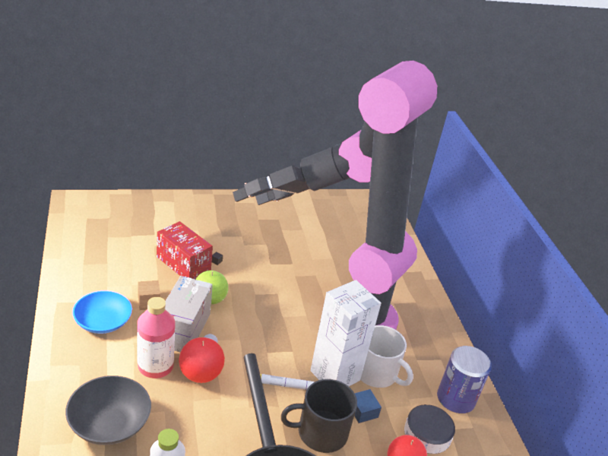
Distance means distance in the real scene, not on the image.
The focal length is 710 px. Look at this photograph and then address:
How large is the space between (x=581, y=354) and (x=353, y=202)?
72.3 cm

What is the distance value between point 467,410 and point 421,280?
1.222 feet

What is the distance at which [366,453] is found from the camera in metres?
1.221

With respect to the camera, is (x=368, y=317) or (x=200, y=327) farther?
(x=200, y=327)

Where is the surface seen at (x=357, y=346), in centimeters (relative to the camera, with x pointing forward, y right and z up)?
(126.6, 9.5, -21.0)

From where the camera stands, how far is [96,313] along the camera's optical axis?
139.1 cm

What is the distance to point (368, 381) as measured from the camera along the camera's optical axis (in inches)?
52.75

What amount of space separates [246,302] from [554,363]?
0.618 metres

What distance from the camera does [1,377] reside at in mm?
2231

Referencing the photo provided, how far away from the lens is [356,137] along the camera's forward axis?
136.2 centimetres

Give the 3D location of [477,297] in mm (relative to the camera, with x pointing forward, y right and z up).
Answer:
(1662, 405, -162)

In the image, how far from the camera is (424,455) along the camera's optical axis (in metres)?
1.173

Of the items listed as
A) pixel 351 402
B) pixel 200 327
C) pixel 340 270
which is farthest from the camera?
pixel 340 270

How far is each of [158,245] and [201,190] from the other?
0.287 meters

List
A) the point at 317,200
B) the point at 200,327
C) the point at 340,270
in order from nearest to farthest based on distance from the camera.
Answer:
the point at 200,327, the point at 340,270, the point at 317,200

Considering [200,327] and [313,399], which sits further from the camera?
[200,327]

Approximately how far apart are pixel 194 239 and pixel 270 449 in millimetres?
550

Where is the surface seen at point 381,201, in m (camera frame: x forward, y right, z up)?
(1.262, 0.138, 0.046)

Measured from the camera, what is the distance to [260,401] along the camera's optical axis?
1.142 meters

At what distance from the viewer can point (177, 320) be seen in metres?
1.299

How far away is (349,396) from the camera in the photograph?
1223mm

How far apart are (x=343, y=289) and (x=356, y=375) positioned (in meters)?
0.190
